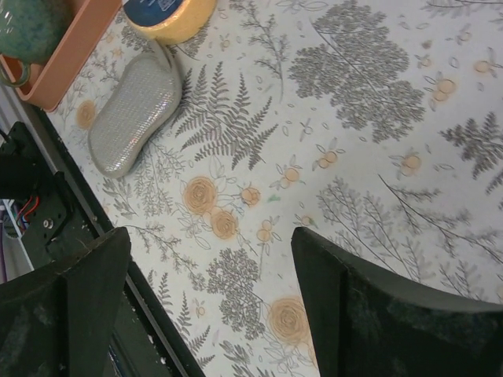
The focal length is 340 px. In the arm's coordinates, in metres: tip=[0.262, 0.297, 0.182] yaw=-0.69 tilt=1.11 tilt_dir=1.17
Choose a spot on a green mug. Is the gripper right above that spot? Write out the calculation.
Green mug: pixel (22, 25)
Going straight down, the gripper lands at: (310, 239)
Offset right in the picture ≈ -0.304 m
Offset up in the picture ≈ 0.256 m
Picture right, in the arm's axes = (cos(yaw), sin(yaw)) = (cos(-0.69), sin(-0.69)) = (0.771, -0.637)
Picture up, in the arm's axes = (-sin(yaw), cos(yaw)) = (0.637, 0.771)
Move = offset right × picture right + offset up × picture up = -0.304 × (0.771, -0.637) + 0.256 × (0.637, 0.771) = (-0.071, 0.391) m
New position = tip + move = (0.262, 0.297) + (-0.071, 0.391) = (0.191, 0.688) m
Distance to move = √((-0.071)² + 0.391²) = 0.397 m
Lined up (within 0.02 m)? 0.397 ≥ 0.02, so no
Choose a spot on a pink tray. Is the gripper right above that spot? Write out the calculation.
Pink tray: pixel (43, 90)
Going straight down, the gripper lands at: (310, 239)
Offset right in the picture ≈ -0.343 m
Offset up in the picture ≈ 0.206 m
Picture right, in the arm's axes = (cos(yaw), sin(yaw)) = (cos(-0.69), sin(-0.69)) = (0.771, -0.637)
Picture up, in the arm's axes = (-sin(yaw), cos(yaw)) = (0.637, 0.771)
Move = offset right × picture right + offset up × picture up = -0.343 × (0.771, -0.637) + 0.206 × (0.637, 0.771) = (-0.133, 0.377) m
New position = tip + move = (0.262, 0.297) + (-0.133, 0.377) = (0.129, 0.674) m
Distance to move = √((-0.133)² + 0.377²) = 0.400 m
Lined up (within 0.02 m)? 0.400 ≥ 0.02, so no
